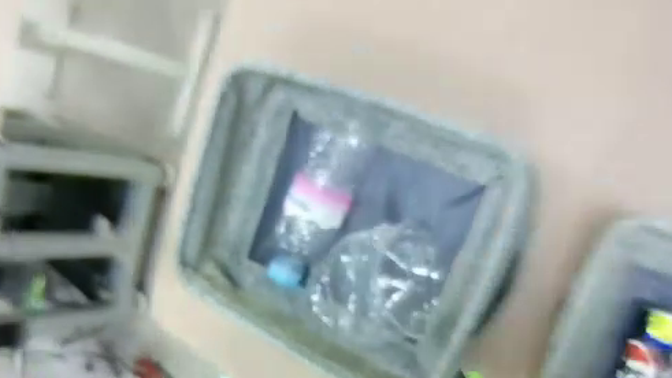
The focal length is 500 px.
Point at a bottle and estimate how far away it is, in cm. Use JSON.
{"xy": [318, 203], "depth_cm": 44.5}
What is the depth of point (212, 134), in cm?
46.7
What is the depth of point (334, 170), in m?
0.47
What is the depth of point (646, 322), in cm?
30.1
